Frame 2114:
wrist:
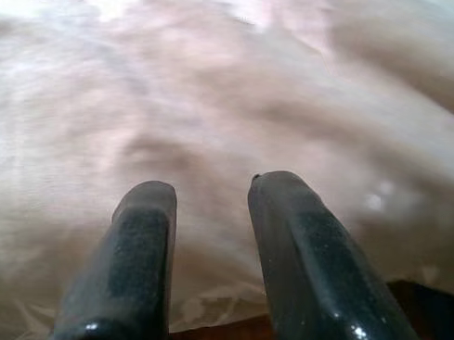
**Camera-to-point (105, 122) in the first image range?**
approx. 14 centimetres

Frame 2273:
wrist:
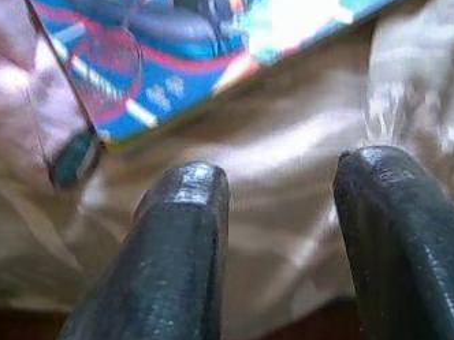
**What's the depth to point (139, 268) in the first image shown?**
approx. 6 centimetres

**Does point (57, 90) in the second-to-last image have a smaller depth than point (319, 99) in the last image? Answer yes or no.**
yes

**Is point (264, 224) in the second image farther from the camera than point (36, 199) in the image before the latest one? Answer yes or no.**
yes

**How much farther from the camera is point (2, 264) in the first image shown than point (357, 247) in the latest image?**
4 centimetres

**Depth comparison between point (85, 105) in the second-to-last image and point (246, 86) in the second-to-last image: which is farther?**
point (246, 86) in the second-to-last image

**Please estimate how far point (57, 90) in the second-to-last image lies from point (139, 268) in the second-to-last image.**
approx. 10 centimetres

